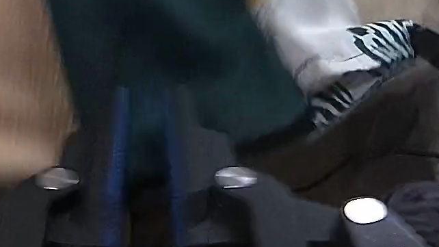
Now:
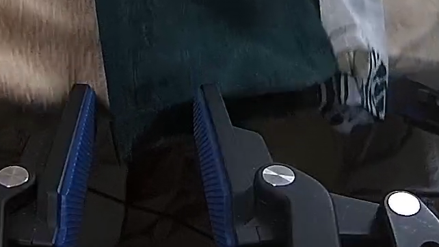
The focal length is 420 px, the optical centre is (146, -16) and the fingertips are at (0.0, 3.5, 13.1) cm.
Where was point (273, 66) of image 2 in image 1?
[239, 115]
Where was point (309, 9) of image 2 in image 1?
[271, 54]
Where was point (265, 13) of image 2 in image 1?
[228, 66]
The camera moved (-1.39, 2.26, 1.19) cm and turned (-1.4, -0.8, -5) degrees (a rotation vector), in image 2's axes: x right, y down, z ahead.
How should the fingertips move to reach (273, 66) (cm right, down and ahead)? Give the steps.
Same point in image 1: (239, 115)
Lens distortion: too large to triangulate
Estimated depth ≈ 16.0 cm
Right of the camera ≈ 5.1 cm
Down from the camera ≈ 3.3 cm
From the fingertips = (right, down, depth) - fingertips = (5.1, 3.3, 16.0) - (0.0, 3.5, 13.1) = (5.1, -0.2, 2.9) cm
Is that point where the fingertips would close? no
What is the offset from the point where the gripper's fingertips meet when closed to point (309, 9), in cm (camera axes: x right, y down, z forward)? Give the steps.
Same point in image 1: (271, 54)
Lens distortion: large, but it mostly cancels out here
Corrected for the turn = (271, 54) rotated by (1.4, 0.8, 5) degrees = (271, 55)
Shift in y = 55 - 9 = 46 px
Pixels from centre = 55 - (-16) = 71 px
Depth = (focal length · move down - pixels from centre · move ahead) / shift = (420 · 2.26 - 71 · 1.19) / 46 = (949.2 - 84.49) / 46 = 864.71 / 46 = 18.8 cm
Right of the camera ≈ 7.7 cm
Down from the camera ≈ 1.2 cm
From the fingertips = (right, down, depth) - fingertips = (7.7, 1.2, 18.8) - (0.0, 3.5, 13.1) = (7.7, -2.3, 5.7) cm
Is that point where the fingertips would close? no
